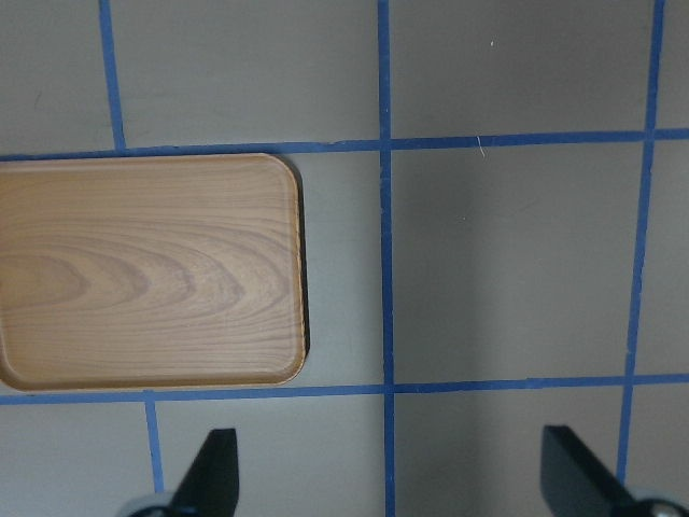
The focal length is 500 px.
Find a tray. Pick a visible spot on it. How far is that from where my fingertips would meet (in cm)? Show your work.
Where the fingertips would meet: pixel (386, 439), depth ≈ 16.0 cm
Tray: pixel (152, 269), depth ≈ 47.4 cm
Ahead = object depth - fingertip depth = 47.4 - 16.0 = 31.4 cm
Right of the fingertips ≈ -19.9 cm
Down from the fingertips ≈ -4.7 cm
Straight-line distance = sqrt(ahead^2 + right^2 + down^2) = sqrt(31.4^2 + (-19.9)^2 + (-4.7)^2) = 37.5 cm
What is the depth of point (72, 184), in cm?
45.9
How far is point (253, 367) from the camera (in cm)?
49.3
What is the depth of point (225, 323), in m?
0.48
